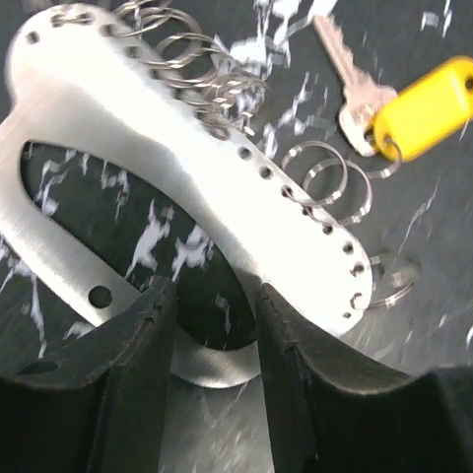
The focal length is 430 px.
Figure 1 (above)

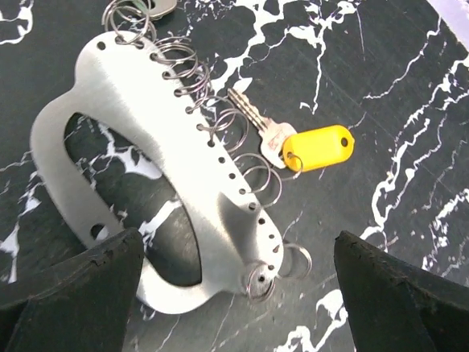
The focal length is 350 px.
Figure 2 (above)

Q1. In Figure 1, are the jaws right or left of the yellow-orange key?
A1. left

